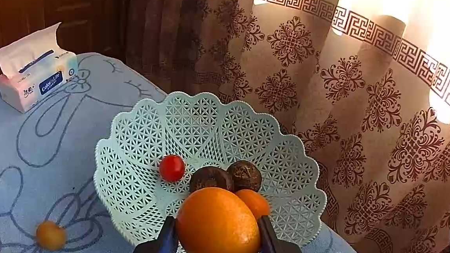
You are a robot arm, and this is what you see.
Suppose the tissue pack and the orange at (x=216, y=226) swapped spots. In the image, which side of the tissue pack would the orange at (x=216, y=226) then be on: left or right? left
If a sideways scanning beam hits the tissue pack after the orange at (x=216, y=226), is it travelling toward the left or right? left
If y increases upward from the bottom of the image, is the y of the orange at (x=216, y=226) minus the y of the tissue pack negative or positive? negative
